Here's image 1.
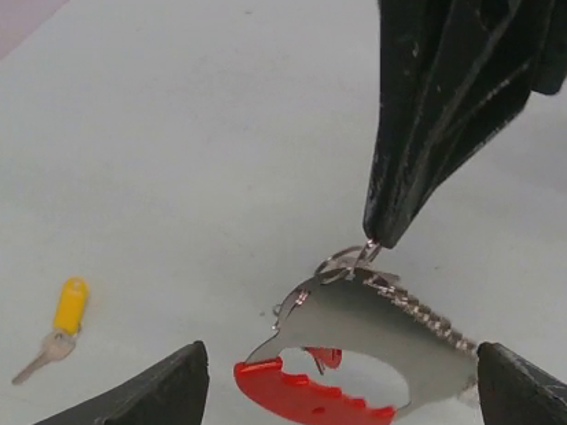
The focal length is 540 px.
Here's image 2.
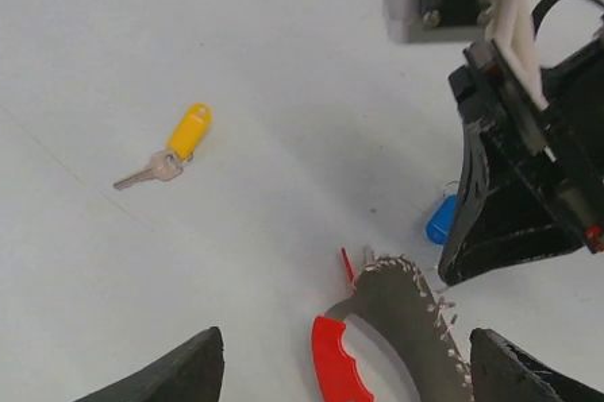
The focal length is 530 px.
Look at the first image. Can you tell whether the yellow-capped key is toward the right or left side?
left

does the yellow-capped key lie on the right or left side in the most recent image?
left

